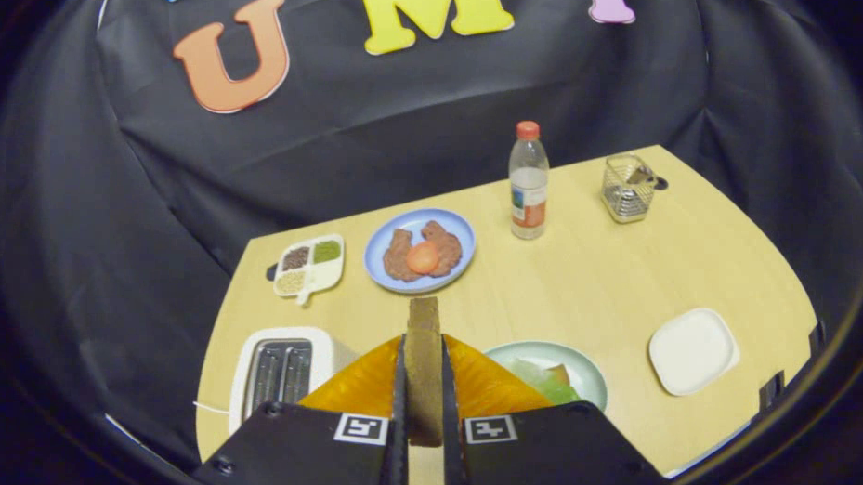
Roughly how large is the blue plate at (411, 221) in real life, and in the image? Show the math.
Real size ≈ 21.3 cm
Edge pixels: (370, 276), (470, 226)
Apparent size = sqrt((470 - 370)^2 + (276 - 226)^2) = 112 px
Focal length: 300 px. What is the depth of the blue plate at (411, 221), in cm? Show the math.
Depth = focal length * real size / apparent size = 300 * 21.3 / 112 = 57.1 cm
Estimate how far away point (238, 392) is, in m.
0.192
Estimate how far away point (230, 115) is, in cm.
59.0
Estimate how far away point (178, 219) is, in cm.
64.3
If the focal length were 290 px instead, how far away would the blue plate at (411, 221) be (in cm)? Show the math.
Depth = focal length * real size / apparent size = 290 * 21.3 / 112 = 55.2 cm
